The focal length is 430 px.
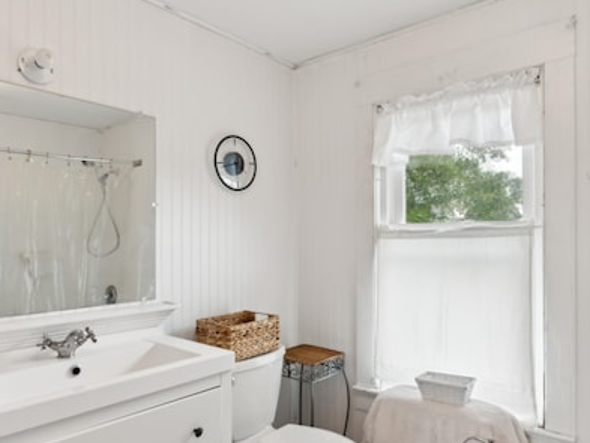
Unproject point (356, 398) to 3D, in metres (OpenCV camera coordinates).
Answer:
(0.34, 0.96, 2.26)

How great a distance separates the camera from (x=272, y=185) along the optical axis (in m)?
2.52

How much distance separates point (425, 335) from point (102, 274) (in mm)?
1495

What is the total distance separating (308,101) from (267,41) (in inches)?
15.9

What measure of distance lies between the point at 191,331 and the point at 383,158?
128 centimetres

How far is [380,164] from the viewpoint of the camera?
2220 millimetres

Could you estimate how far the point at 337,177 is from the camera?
2.44 m

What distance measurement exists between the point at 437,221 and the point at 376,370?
834mm

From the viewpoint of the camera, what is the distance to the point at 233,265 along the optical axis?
7.48ft

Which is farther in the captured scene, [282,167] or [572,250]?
[282,167]

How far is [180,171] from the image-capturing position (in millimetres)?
2070

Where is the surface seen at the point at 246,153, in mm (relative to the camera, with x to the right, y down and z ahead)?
(-257, -357, 2380)

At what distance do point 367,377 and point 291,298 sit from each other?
643 millimetres

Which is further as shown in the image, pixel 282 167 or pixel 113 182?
pixel 282 167

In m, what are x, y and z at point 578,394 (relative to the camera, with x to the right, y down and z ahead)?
(1.11, 0.68, 1.62)

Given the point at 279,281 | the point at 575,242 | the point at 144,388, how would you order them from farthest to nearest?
the point at 279,281 > the point at 575,242 > the point at 144,388

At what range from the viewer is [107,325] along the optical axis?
5.67 feet

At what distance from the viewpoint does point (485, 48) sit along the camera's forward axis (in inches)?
77.2

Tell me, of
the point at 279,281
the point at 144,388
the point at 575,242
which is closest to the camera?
the point at 144,388

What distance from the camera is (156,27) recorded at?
2.04 m

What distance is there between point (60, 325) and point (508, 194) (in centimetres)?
190

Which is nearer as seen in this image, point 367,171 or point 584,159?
point 584,159

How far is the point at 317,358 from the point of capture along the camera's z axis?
2.19 metres
